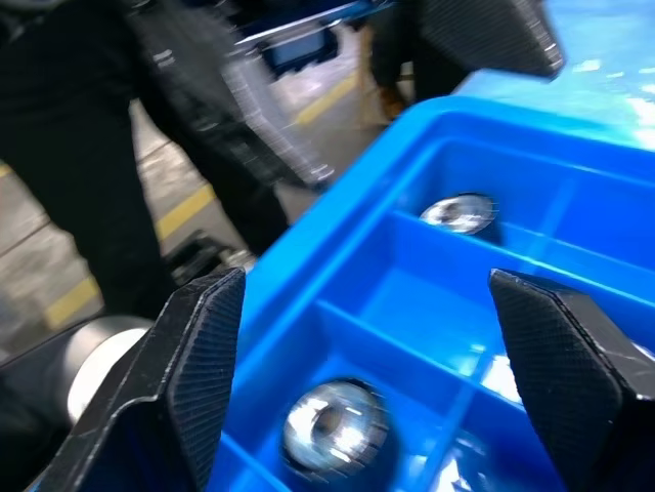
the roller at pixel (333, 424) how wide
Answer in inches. 1.3 inches.
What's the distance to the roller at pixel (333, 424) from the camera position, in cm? 12.7 centimeters.
